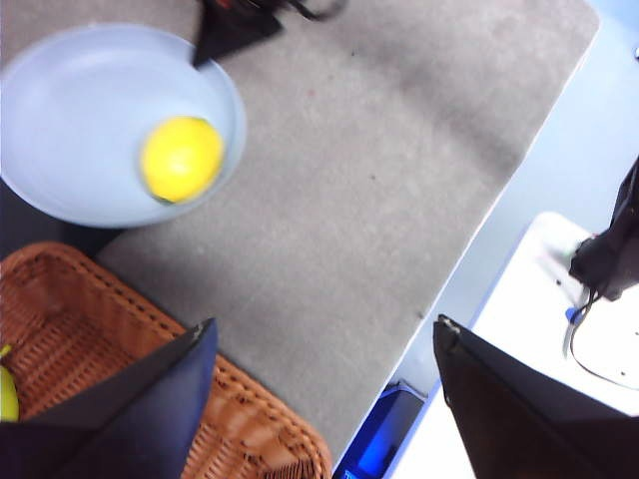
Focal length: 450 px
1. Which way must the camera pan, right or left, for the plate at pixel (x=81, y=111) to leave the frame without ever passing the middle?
right
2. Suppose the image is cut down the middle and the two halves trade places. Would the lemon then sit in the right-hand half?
yes
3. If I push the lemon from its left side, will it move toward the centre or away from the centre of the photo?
toward the centre
